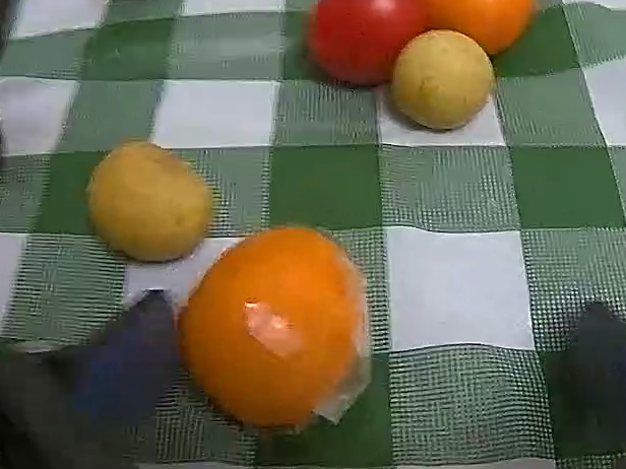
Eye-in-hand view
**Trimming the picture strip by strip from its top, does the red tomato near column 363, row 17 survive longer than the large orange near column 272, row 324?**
No.

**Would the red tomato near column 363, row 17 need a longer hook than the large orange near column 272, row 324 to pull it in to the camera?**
Yes.

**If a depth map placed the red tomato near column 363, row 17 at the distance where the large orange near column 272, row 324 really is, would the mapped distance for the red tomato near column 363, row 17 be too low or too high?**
Too low.

